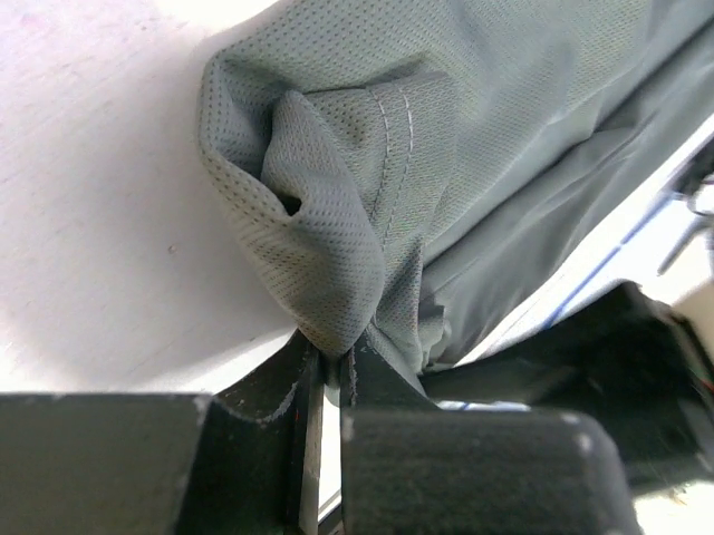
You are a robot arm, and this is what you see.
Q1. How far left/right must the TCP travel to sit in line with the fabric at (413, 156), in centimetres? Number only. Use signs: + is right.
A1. 2.2

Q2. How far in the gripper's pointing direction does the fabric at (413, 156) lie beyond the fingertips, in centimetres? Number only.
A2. 2.2

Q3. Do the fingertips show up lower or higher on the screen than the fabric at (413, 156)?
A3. lower

